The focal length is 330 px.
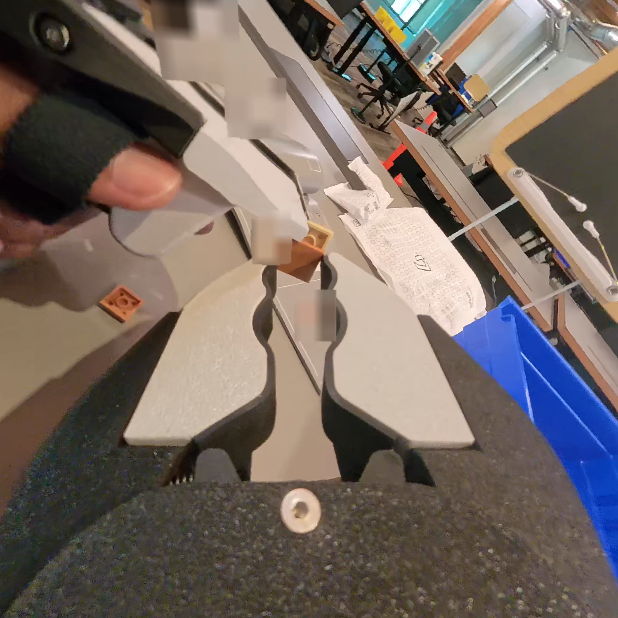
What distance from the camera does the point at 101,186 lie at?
9.6 centimetres

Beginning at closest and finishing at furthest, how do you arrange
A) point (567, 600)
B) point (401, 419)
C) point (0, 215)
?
1. point (567, 600)
2. point (401, 419)
3. point (0, 215)

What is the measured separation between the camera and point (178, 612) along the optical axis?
43 millimetres

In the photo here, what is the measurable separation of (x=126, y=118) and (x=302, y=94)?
0.537m

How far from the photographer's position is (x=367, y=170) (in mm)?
438

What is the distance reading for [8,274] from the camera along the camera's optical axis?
0.151m

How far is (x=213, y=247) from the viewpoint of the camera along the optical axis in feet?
0.796

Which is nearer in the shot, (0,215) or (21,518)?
(21,518)

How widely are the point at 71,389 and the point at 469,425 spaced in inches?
6.28

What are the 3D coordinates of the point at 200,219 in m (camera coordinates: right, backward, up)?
(-0.040, -0.117, 0.033)

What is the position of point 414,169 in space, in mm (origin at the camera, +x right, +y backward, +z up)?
(535, -1652, 722)

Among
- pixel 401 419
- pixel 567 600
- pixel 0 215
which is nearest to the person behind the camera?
pixel 567 600

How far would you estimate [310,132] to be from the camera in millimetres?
471

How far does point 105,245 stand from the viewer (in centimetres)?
18.8

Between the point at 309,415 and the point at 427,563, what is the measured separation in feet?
0.612

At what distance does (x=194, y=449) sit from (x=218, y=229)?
0.708 feet

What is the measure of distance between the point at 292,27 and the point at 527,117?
2.444 m

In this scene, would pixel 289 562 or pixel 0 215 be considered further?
pixel 0 215

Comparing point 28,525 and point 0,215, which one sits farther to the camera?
point 0,215

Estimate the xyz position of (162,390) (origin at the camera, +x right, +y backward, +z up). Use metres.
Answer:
(-0.032, -0.073, -0.017)

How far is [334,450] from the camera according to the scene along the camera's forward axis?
231mm

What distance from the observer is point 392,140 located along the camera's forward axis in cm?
443.4

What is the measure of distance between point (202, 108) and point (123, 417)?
0.088m
